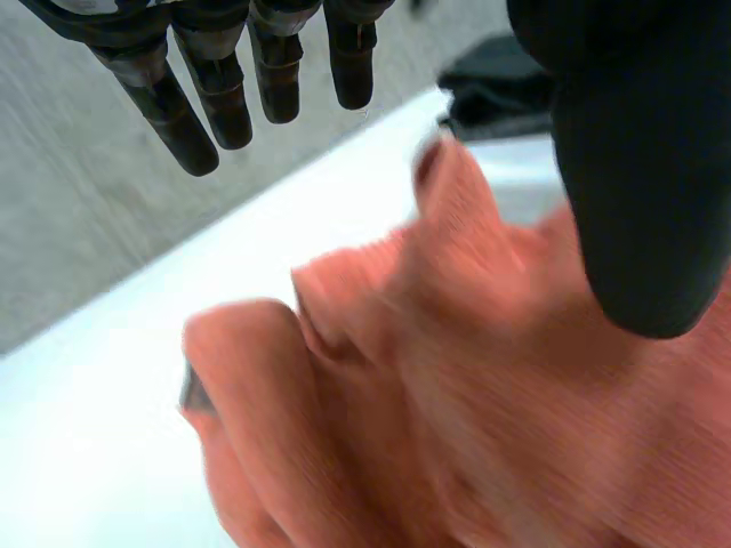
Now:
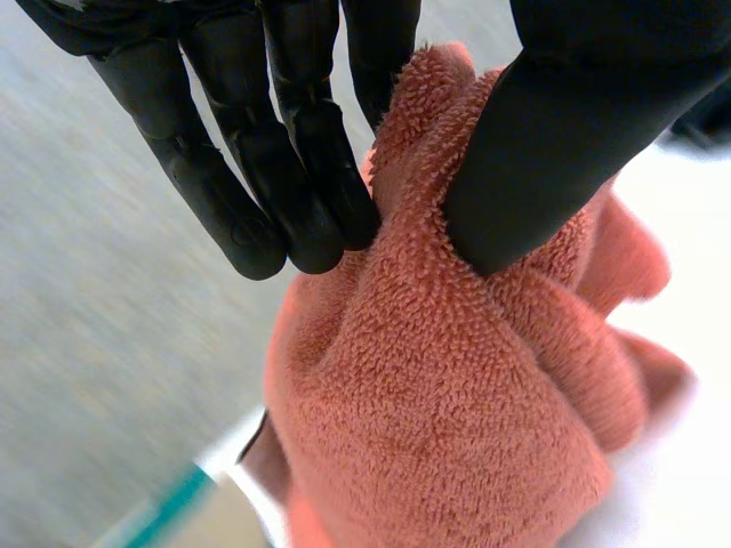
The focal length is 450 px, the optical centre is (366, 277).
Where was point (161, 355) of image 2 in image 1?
out of view
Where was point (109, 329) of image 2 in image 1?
out of view
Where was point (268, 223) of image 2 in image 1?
moved
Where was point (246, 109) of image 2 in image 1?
moved
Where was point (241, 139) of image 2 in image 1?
moved
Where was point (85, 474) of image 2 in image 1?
out of view
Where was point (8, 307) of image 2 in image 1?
out of view
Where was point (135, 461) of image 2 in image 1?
out of view
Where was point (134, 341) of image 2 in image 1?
out of view
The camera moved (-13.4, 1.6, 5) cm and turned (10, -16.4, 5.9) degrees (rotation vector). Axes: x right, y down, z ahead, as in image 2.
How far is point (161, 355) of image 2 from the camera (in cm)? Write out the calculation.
Same point in image 1: out of view, so can't triangulate
Depth ≈ 55.3 cm
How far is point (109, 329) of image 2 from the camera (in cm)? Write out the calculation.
Same point in image 1: out of view, so can't triangulate
Depth ≈ 53.2 cm
